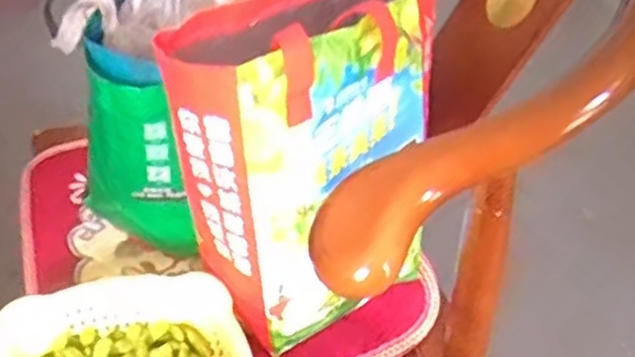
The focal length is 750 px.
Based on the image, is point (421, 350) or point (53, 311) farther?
point (421, 350)

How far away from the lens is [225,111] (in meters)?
0.539

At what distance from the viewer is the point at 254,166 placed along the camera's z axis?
1.873ft

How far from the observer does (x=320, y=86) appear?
0.572m

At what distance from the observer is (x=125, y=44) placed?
0.722 meters

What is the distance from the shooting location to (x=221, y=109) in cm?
53.9

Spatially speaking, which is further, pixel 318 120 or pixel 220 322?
pixel 220 322

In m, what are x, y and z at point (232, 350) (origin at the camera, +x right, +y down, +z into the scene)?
(-0.073, 0.148, 0.654)

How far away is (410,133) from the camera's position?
0.684 m

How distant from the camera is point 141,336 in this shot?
26.68 inches

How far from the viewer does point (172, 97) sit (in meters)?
0.556

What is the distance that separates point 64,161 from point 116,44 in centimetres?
23.1

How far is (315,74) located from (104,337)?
314 mm

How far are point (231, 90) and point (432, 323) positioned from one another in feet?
1.147

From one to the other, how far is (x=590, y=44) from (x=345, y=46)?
0.209m

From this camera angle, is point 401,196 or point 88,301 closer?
point 401,196

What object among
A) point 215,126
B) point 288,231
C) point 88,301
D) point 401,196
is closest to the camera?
point 401,196

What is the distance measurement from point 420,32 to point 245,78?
18.5 centimetres

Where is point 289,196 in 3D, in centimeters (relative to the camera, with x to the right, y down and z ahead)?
(-2.3, 1.4, 60.0)

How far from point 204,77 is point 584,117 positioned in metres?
0.308

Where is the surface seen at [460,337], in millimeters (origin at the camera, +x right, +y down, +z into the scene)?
(120, 133, 637)

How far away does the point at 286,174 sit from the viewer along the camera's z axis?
0.584 m

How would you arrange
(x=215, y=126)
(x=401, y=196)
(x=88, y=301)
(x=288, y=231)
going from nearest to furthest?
(x=401, y=196)
(x=215, y=126)
(x=288, y=231)
(x=88, y=301)
